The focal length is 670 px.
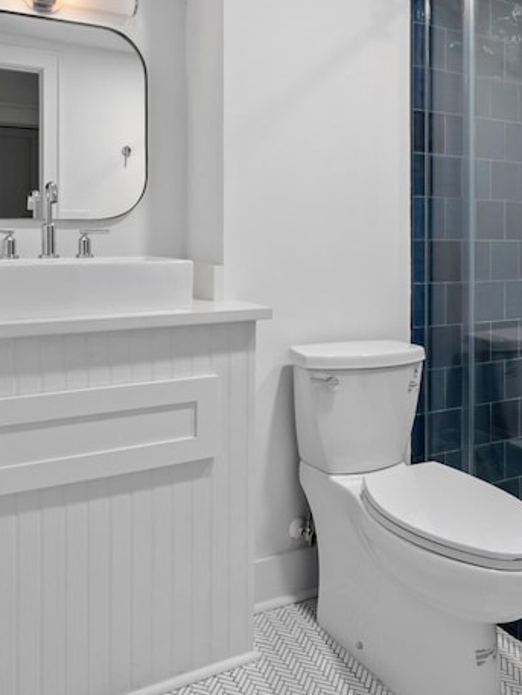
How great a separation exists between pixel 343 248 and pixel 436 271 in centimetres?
36

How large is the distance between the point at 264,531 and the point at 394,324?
79cm

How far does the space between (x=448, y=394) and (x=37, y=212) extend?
146 cm

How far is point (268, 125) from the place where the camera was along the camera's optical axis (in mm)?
1976

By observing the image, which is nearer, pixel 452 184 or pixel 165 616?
pixel 165 616

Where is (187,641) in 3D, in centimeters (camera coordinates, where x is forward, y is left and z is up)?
(187, 19, -76)

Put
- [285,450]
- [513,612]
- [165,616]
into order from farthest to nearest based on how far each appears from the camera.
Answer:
[285,450] > [165,616] > [513,612]

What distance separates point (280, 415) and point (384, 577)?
557 millimetres

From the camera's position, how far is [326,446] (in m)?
1.98

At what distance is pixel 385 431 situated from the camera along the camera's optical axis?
203 cm

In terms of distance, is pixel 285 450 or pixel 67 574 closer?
pixel 67 574

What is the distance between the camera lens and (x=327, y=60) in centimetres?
203

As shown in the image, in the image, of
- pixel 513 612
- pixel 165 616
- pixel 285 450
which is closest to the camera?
pixel 513 612

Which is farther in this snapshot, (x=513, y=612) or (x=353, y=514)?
(x=353, y=514)

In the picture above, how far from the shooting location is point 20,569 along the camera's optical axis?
1638 millimetres

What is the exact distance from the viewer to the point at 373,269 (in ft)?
7.28

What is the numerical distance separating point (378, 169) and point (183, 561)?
4.38ft

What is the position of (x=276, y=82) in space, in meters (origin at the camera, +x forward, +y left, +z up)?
(1.97, -0.05, 0.81)

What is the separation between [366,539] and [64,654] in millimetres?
791

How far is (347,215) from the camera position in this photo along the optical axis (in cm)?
215

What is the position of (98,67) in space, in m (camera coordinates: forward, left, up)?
(2.07, 0.52, 0.90)

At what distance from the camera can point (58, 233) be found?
2093 millimetres

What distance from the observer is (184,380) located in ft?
5.77
